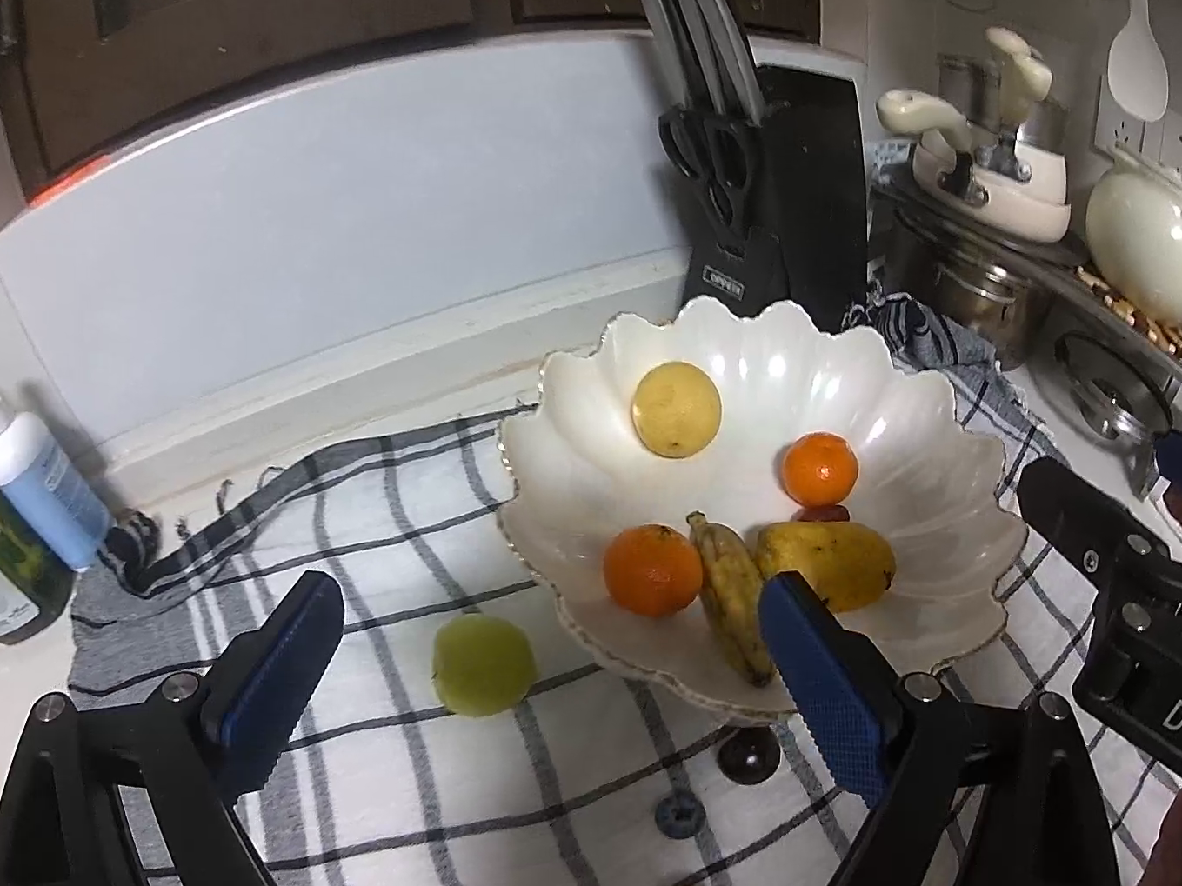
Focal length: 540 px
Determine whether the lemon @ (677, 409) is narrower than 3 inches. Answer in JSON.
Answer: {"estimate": true}
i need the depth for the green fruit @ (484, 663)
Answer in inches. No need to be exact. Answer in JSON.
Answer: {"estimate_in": 8}
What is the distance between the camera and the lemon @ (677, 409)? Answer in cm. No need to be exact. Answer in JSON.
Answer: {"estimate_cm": 30}
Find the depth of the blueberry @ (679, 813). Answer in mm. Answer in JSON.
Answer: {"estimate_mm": 175}
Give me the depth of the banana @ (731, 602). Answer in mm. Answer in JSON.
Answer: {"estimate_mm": 229}
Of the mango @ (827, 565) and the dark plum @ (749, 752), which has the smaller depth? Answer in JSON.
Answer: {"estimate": "dark plum"}
